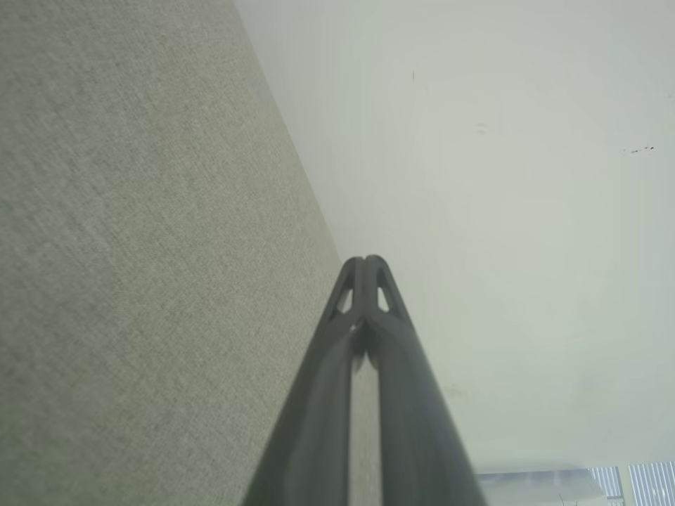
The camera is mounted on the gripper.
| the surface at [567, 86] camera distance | 47 cm. |
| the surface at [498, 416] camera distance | 98 cm. |
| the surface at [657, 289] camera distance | 63 cm. |
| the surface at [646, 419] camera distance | 83 cm. |
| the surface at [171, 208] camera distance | 20 cm. |
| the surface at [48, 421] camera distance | 14 cm. |
